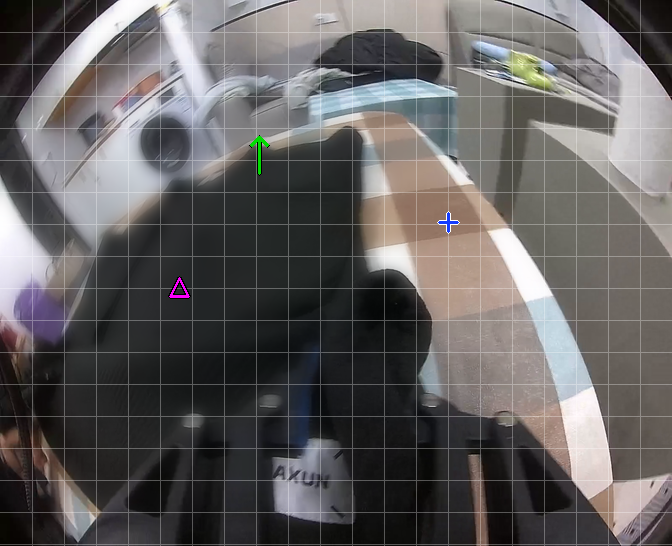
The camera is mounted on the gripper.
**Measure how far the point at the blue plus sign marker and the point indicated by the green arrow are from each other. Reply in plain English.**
The segment joining the point at the blue plus sign marker and the point indicated by the green arrow has a length of 1834 mm.

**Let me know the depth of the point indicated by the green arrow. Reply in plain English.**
Relative to the camera, the point indicated by the green arrow sits at a depth of 1543 mm.

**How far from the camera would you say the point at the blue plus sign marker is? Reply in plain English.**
The distance between the camera and the point at the blue plus sign marker comes out to 201 mm.

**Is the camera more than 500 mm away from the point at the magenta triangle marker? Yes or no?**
No.

